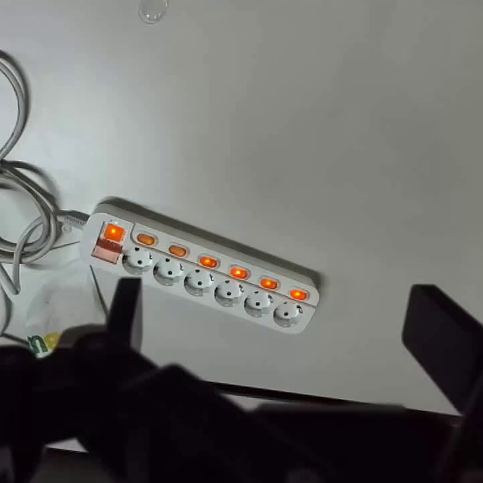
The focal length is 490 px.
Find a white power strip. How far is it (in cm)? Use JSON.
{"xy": [183, 263], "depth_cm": 62.7}
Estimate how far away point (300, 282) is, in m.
0.637
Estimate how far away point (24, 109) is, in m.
0.585
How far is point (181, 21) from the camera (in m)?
0.545
